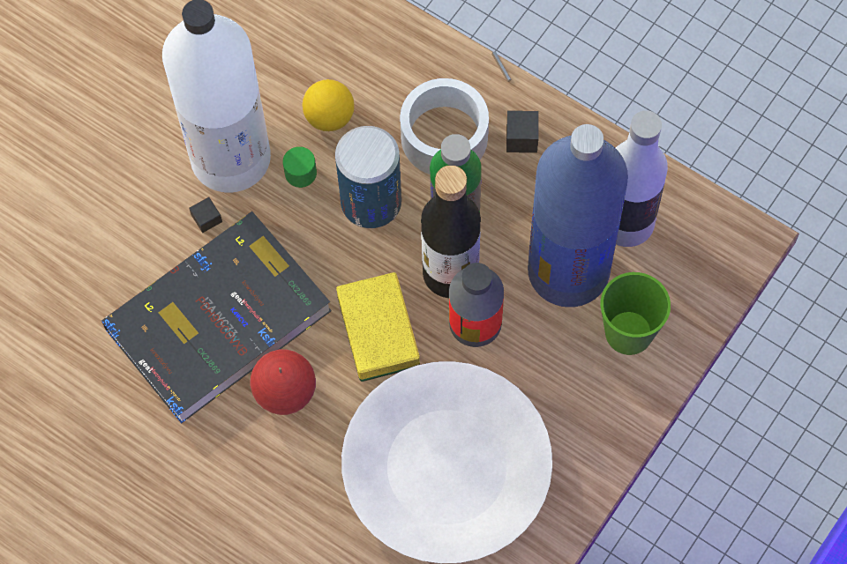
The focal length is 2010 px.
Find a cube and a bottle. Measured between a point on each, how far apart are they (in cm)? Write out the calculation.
Cube: pixel (522, 131), depth ~ 217.0 cm
Bottle: pixel (217, 99), depth ~ 198.4 cm
Difference in the image plane ~ 31.1 cm
Depth difference = 217.0 - 198.4 = 18.6 cm
Distance = sqrt(difference in the image plane**2 + depth difference**2) = sqrt(31.1**2 + 18.6**2) = 36.2 cm
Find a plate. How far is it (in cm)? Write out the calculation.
Location: (446, 462)
Edge pixels: (341, 462), (551, 462)
Apparent span = 551 - 341 = 210 px
Real span ~ 21.3 cm
Depth = focal length * real span / apparent span = 2010 * 21.3 / 210 = 203.9 cm
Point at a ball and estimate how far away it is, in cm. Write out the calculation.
Location: (328, 105)
Edge pixels: (303, 105), (354, 105)
Apparent span = 354 - 303 = 51 px
Real span ~ 5.5 cm
Depth = focal length * real span / apparent span = 2010 * 5.5 / 51 = 216.8 cm
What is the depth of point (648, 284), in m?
2.063
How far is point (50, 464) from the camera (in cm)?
206.8
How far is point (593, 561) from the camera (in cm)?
297.4
